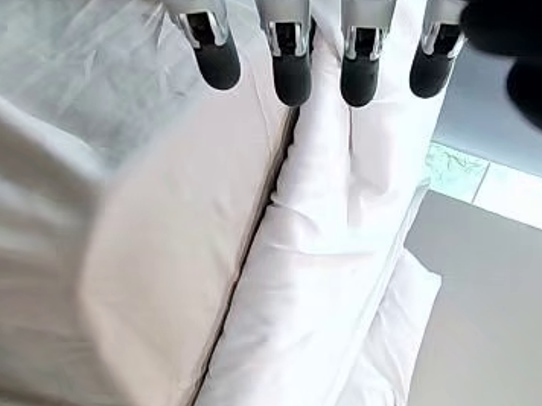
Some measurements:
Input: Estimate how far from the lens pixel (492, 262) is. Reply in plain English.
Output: 148.1 centimeters, roughly.
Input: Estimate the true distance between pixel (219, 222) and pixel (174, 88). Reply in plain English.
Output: Somewhere around 13.4 centimeters.
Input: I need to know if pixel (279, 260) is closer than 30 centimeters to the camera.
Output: No.
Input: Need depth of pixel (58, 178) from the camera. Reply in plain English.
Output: Depth: 36.2 centimeters.
